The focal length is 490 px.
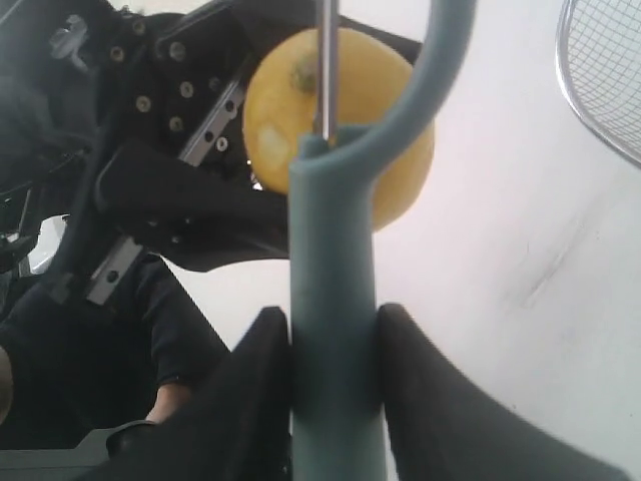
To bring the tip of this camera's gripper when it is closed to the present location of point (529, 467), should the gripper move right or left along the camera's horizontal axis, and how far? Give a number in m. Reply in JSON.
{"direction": "right", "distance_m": 0.024}

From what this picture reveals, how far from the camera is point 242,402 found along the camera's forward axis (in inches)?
3.26

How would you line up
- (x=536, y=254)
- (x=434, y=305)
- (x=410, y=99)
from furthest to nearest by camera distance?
1. (x=434, y=305)
2. (x=536, y=254)
3. (x=410, y=99)

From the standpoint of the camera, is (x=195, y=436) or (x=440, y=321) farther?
(x=440, y=321)

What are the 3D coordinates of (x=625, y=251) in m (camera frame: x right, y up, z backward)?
(0.180, -0.019, -0.293)

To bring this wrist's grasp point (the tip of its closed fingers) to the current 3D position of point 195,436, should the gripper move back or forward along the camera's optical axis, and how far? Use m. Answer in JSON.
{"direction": "back", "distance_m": 0.048}

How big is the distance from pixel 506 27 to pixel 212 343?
47.7 cm

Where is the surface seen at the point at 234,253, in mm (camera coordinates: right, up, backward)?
(-28, -11, -162)

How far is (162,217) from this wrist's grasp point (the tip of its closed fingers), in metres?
0.069

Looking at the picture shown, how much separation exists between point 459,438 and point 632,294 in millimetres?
274

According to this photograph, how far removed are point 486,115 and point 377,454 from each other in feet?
1.101

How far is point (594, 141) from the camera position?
324 millimetres

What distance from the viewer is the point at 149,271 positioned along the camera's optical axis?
31.99 inches

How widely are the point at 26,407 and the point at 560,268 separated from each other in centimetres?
76.2

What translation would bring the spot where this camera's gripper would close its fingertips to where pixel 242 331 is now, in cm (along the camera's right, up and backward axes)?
(-8.6, -9.5, -43.9)

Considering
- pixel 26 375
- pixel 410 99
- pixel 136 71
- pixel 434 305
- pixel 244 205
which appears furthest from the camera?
pixel 26 375

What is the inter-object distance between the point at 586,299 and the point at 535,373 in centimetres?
5.5

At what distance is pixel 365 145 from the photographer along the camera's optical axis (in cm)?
10.3

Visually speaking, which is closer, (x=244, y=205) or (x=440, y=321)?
(x=244, y=205)

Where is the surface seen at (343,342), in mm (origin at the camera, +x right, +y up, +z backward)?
(5, -25, -102)

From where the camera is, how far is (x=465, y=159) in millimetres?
392

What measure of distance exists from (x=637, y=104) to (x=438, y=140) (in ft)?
0.494

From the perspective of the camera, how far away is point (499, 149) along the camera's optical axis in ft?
1.223

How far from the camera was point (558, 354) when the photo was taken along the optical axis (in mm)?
303

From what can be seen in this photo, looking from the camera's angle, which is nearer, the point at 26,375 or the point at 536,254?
the point at 536,254

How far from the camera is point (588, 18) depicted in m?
0.313

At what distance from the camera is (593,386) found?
28.5 cm
